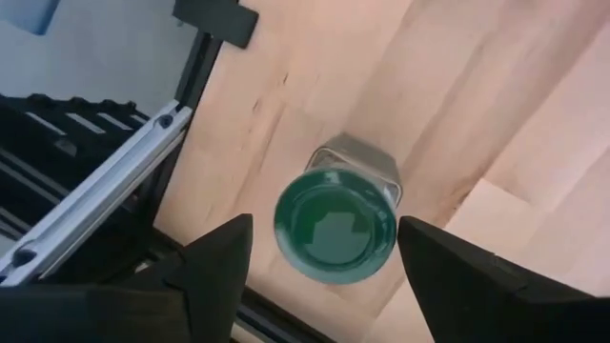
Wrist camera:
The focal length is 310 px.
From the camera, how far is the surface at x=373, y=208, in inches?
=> 4.1 inches.
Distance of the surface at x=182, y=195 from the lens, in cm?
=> 25.0 centimetres.
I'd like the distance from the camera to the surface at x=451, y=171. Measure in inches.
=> 7.8 inches.
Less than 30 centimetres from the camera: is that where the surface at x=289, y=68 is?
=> Yes.
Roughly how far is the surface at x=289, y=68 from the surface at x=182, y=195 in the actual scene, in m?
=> 0.132 metres.
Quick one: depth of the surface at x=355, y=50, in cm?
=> 19.6 centimetres.
